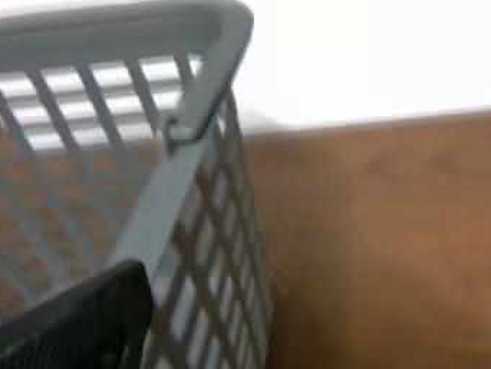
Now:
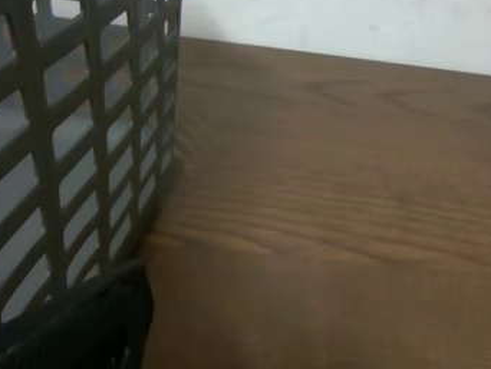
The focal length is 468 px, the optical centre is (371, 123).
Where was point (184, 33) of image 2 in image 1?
[246, 132]
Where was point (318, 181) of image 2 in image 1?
[392, 280]
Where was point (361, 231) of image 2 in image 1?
[438, 328]
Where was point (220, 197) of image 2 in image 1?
[315, 316]
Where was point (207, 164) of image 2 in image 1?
[297, 282]
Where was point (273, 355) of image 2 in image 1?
out of view
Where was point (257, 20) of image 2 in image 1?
[305, 107]
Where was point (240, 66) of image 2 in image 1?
[301, 159]
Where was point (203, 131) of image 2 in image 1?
[286, 245]
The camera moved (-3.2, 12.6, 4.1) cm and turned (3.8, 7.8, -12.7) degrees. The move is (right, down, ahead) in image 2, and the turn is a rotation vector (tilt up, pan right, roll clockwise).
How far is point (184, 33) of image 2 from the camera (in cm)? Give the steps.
In image 1: (246, 132)
Lens distortion: small
Without the rotation = (246, 132) rotated by (-3.8, -7.8, 12.7) degrees = (173, 128)
Shift in y = 128 - 33 = 95 px
Pixels from centre = 128 - 123 = 5 px
Depth = (focal length * move down - pixels from centre * move ahead) / shift = (468 * 12.6 - 5 * 4.1) / 95 = (5896.8 - 20.5) / 95 = 5876.3 / 95 = 61.9 cm
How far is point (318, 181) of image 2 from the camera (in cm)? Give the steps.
In image 1: (392, 280)
Lens distortion: small
Without the rotation = (392, 280) rotated by (-3.8, -7.8, 12.7) degrees = (289, 310)
Shift in y = 310 - 181 = 129 px
Pixels from centre = 310 - 123 = 187 px
Depth = (focal length * move down - pixels from centre * move ahead) / shift = (468 * 12.6 - 187 * 4.1) / 129 = (5896.8 - 766.7) / 129 = 5130.1 / 129 = 39.8 cm
